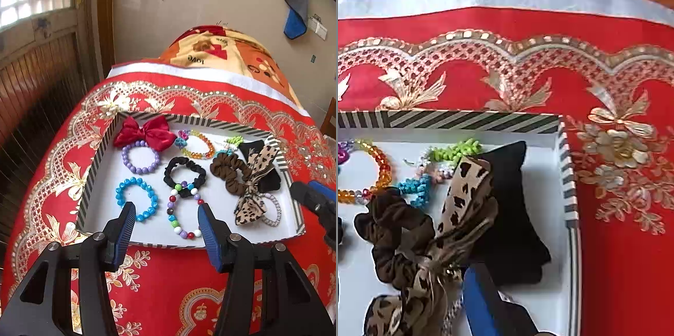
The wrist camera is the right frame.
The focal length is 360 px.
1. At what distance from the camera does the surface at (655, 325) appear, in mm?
212 mm
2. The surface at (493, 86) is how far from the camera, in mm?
354 mm
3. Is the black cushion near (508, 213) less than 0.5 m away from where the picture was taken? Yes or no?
Yes
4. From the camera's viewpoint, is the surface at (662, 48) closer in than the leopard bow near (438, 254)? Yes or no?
No
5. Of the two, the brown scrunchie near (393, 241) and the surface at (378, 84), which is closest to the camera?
The brown scrunchie near (393, 241)
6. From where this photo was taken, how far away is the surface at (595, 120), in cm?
33.9 cm
